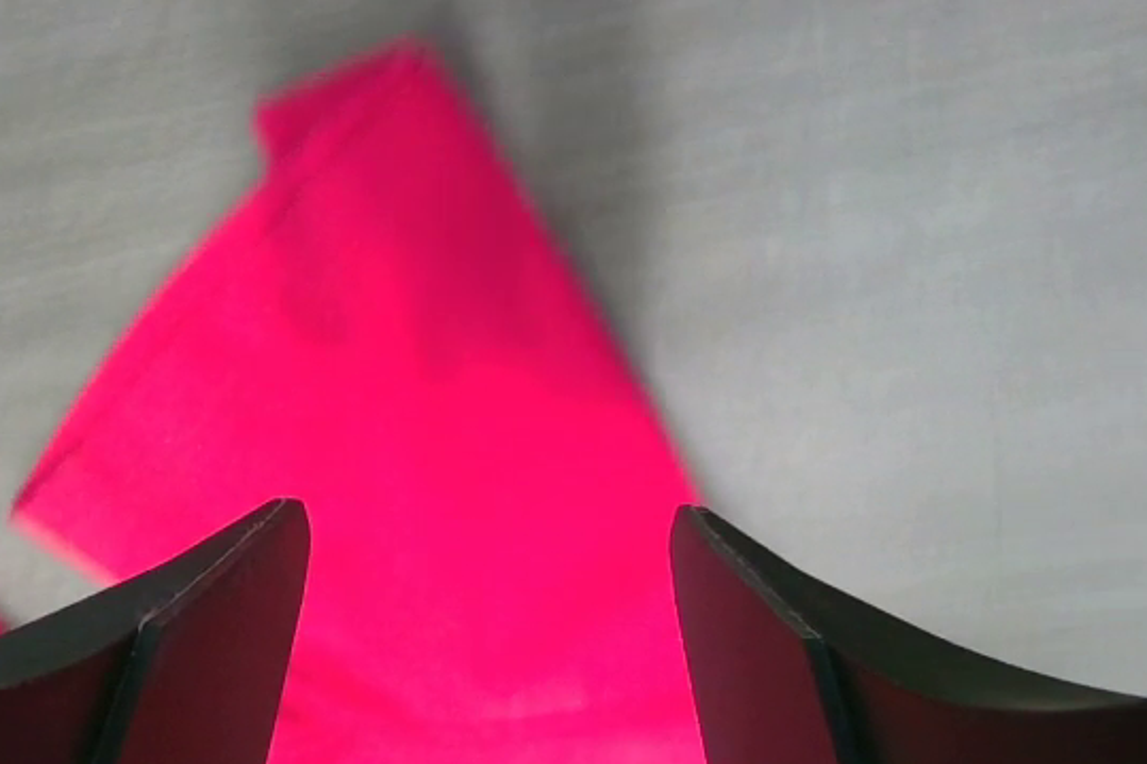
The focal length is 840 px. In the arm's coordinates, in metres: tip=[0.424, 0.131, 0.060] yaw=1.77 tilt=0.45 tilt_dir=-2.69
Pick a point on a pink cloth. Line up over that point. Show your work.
Pink cloth: pixel (379, 347)
Spot straight below the gripper: (509, 417)
Offset right in the image ≈ -0.029 m
Offset up in the image ≈ 0.015 m
Image right, in the arm's axes = (cos(yaw), sin(yaw)) = (cos(1.77), sin(1.77)) = (-0.198, 0.980)
Image up, in the arm's axes = (-sin(yaw), cos(yaw)) = (-0.980, -0.198)
Move = offset right × image right + offset up × image up = -0.029 × (-0.198, 0.980) + 0.015 × (-0.980, -0.198) = (-0.009, -0.031) m
Goal = tip + move = (0.424, 0.131) + (-0.009, -0.031) = (0.415, 0.100) m
Distance to move = √((-0.009)² + (-0.031)²) = 0.032 m
Lined up before moving (within 0.02 m)? 0.032 ≥ 0.02, so no
